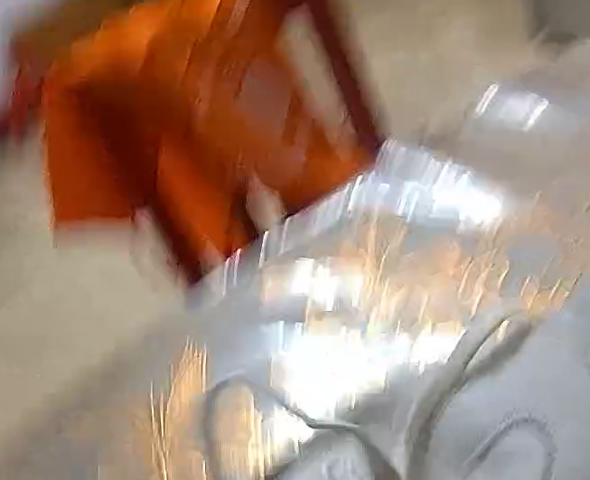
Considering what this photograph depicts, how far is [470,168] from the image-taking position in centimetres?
35.9

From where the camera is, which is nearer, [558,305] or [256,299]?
[558,305]

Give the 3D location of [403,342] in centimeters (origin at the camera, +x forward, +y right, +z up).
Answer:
(27.1, 4.4, -4.1)

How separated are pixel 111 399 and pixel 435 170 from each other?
0.209 metres

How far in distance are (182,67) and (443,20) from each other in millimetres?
2187

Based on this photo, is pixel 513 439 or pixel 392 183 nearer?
pixel 513 439

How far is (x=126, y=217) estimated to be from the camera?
0.783 metres

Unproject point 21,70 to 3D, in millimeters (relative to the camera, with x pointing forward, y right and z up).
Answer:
(3286, -1419, 942)

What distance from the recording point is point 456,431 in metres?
0.186

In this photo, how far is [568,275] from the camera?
0.270m

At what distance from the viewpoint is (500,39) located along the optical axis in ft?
7.575

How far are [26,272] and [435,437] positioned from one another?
2169 mm

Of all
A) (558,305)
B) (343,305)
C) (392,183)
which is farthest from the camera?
(392,183)

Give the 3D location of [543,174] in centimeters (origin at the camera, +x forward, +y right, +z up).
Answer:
(33.3, 12.6, 3.7)

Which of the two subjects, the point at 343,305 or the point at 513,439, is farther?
the point at 343,305

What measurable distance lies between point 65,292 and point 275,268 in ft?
5.664

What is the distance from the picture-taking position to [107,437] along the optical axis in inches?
11.33

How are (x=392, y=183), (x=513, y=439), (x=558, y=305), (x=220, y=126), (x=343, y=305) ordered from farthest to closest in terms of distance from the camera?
1. (x=220, y=126)
2. (x=392, y=183)
3. (x=343, y=305)
4. (x=558, y=305)
5. (x=513, y=439)

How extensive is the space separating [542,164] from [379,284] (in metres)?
0.116

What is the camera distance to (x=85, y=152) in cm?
73.4

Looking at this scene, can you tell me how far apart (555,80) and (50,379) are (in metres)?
1.510

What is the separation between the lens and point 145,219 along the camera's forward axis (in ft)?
2.613

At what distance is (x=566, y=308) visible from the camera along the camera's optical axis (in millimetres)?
256
